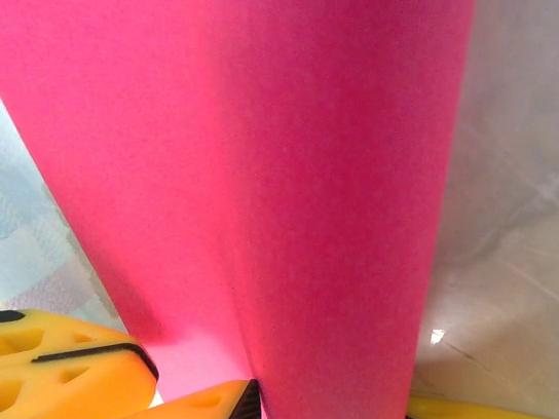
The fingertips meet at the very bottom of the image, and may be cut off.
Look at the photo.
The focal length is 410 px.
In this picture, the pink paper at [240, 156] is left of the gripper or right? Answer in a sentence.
To grasp the pink paper at [240, 156], the jaws have to slide left.

